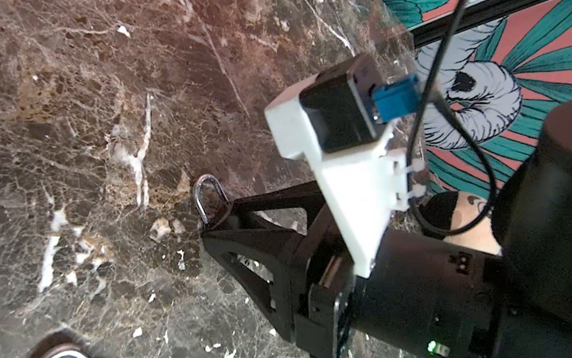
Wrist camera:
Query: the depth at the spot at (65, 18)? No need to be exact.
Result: 18 centimeters
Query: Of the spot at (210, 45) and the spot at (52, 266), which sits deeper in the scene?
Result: The spot at (210, 45)
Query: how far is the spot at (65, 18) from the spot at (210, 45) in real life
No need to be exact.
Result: 12 centimeters
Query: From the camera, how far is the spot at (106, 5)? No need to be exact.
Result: 21 centimeters
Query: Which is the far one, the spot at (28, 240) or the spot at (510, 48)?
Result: The spot at (510, 48)
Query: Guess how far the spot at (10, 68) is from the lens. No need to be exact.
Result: 15 centimeters
